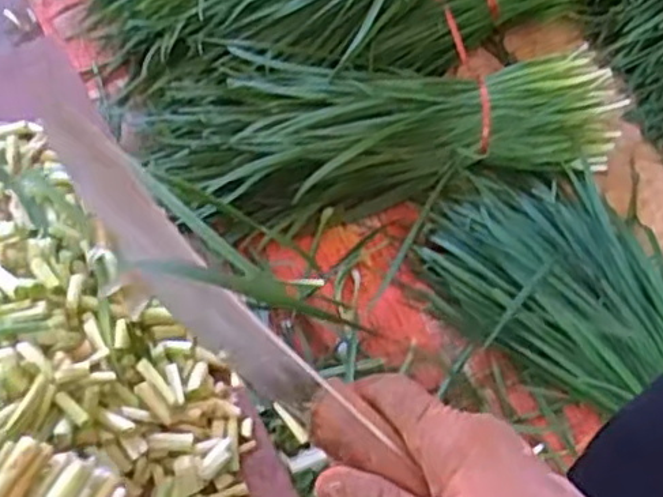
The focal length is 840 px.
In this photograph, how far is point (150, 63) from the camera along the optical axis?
98.6 centimetres

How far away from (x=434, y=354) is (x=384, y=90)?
0.287 meters

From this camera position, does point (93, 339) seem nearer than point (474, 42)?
Yes

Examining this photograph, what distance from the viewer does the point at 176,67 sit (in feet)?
3.112

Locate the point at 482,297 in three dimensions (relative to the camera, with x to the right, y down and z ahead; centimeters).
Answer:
(15.5, 5.0, 86.3)

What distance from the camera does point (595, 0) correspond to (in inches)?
42.03

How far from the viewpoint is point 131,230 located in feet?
1.264

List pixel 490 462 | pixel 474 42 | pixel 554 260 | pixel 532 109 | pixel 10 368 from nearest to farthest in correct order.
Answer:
pixel 490 462, pixel 10 368, pixel 554 260, pixel 532 109, pixel 474 42

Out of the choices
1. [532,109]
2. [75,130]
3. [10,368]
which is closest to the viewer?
[75,130]

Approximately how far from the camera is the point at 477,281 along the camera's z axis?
0.869m

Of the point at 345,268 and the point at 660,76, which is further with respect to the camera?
the point at 660,76

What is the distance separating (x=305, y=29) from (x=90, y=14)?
29.0 centimetres

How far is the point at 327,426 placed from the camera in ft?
1.196

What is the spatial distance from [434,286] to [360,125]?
0.185 metres

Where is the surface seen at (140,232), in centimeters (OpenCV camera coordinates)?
(-8.6, -0.7, 38.1)

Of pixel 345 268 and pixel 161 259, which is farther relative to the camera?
pixel 345 268

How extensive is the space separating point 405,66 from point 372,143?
18.0 cm

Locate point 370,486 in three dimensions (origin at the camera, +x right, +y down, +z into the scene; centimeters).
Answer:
(1.6, 9.9, 35.2)

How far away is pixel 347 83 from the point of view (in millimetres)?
923

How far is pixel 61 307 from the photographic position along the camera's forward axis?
48.9 centimetres

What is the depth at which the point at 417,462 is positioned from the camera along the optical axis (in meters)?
0.357

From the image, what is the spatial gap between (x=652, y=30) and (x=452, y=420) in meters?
0.793

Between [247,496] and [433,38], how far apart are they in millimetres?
684
